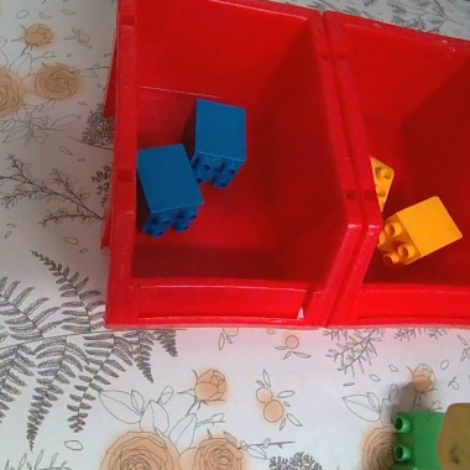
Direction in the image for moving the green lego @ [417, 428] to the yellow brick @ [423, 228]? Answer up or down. Up.
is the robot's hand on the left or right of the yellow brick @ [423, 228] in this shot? Left.
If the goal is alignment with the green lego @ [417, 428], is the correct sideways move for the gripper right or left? Right.
